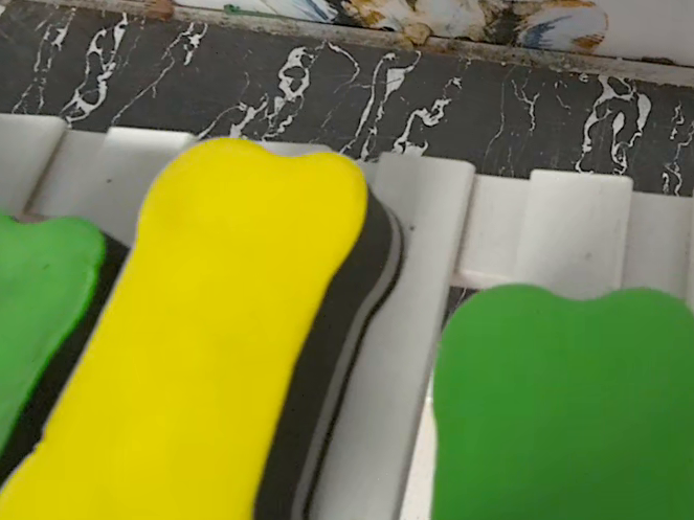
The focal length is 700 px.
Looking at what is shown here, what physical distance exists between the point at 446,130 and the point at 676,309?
403 mm

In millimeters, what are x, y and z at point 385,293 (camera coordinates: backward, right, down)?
(-136, 8, 6)

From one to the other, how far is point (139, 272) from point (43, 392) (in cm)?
2.1

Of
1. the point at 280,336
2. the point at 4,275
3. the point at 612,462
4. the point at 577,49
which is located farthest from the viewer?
the point at 577,49

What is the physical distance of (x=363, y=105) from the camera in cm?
51.4

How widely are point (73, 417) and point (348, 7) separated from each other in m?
0.481

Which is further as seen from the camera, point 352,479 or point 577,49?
point 577,49

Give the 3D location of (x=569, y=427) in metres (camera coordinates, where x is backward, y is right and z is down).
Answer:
(-0.089, 0.029, 0.020)

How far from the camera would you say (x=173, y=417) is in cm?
11.8

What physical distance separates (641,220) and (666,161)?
0.327 meters

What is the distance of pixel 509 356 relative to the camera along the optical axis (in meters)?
0.096

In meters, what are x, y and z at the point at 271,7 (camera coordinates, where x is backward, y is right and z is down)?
(-0.599, -0.055, -0.191)

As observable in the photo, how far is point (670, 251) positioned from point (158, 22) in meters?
0.566

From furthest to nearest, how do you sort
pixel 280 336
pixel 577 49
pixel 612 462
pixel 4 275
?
pixel 577 49 > pixel 4 275 > pixel 280 336 > pixel 612 462

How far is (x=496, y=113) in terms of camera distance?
0.472m

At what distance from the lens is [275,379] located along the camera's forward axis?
0.378 feet

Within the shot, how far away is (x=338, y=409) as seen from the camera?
0.131 metres

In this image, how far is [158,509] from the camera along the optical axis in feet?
0.374

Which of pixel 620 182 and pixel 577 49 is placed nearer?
pixel 620 182

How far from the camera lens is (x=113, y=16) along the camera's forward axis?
2.093 ft

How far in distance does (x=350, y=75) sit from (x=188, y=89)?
0.406 feet

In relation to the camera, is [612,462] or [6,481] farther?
[6,481]

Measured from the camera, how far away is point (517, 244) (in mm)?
132
